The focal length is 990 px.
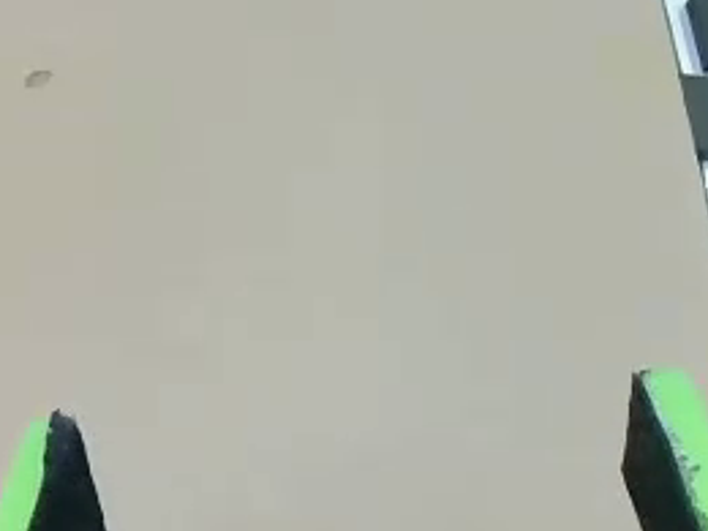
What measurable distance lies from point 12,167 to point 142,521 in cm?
19.9

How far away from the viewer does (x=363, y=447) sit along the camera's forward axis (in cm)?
46.4

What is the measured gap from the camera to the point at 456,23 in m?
0.533

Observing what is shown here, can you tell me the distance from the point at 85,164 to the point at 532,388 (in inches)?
10.06

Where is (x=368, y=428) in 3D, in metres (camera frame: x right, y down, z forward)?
(0.008, 0.078, 0.467)

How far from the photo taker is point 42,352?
474mm

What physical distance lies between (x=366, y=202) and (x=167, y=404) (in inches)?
5.58

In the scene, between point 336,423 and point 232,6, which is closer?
point 336,423

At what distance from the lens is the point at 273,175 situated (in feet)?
1.653

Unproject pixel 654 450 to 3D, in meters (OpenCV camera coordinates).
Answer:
(0.040, 0.025, 0.126)

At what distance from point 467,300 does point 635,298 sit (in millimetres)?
87

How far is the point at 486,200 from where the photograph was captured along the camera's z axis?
0.502 m

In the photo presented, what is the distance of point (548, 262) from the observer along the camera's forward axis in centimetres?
49.3

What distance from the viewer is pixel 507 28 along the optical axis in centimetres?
53.2

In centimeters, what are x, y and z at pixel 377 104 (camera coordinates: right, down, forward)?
(1.3, -8.5, 51.7)

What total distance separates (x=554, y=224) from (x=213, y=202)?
174mm

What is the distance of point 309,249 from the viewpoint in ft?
1.616

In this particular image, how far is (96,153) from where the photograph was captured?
0.505m
